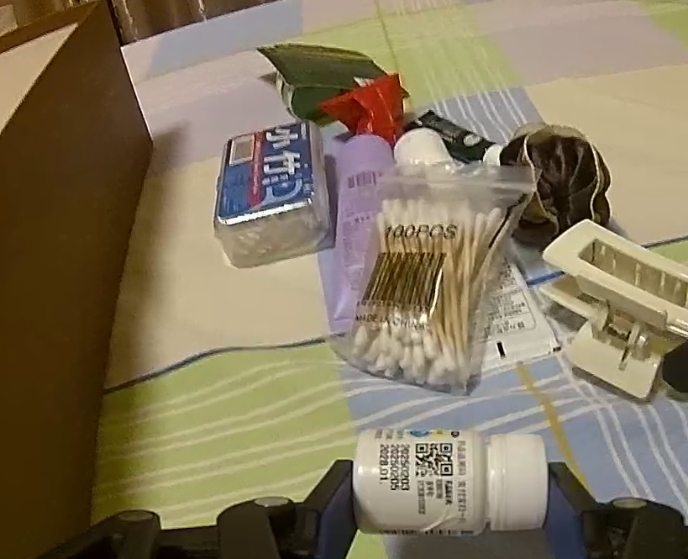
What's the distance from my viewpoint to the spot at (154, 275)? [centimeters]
32.6 cm.
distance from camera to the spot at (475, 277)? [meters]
0.245 m.
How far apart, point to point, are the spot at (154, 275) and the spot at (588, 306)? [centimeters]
22.0 cm.
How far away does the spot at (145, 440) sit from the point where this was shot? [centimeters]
25.0 cm.
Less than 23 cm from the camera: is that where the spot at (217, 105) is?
No.
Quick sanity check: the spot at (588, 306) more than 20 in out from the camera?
No.
